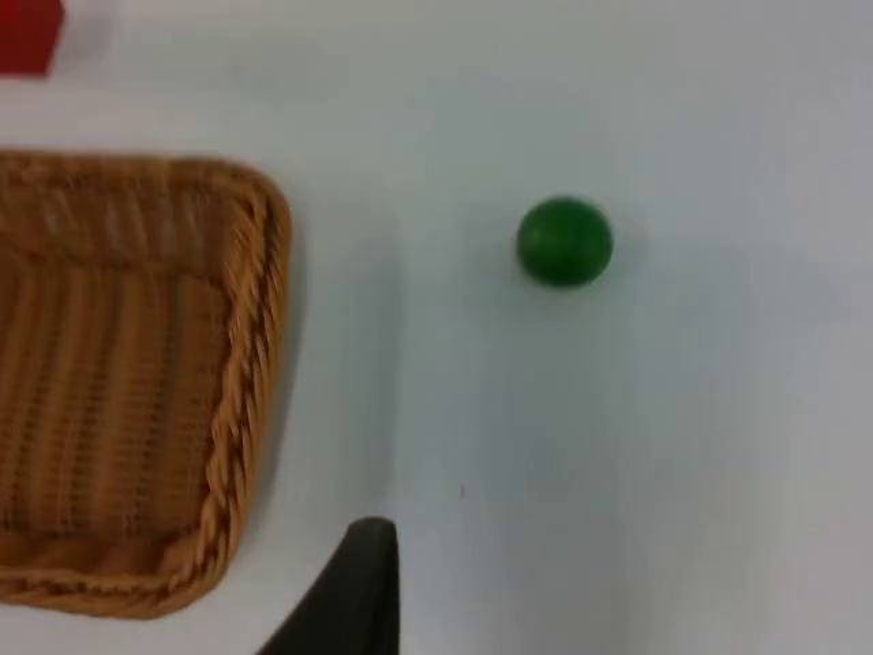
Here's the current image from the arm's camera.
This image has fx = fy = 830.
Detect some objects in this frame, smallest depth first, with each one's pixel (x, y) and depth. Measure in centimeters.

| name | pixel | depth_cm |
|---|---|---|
| green ball | [562, 242] | 37.7 |
| brown wicker basket | [142, 299] | 39.1 |

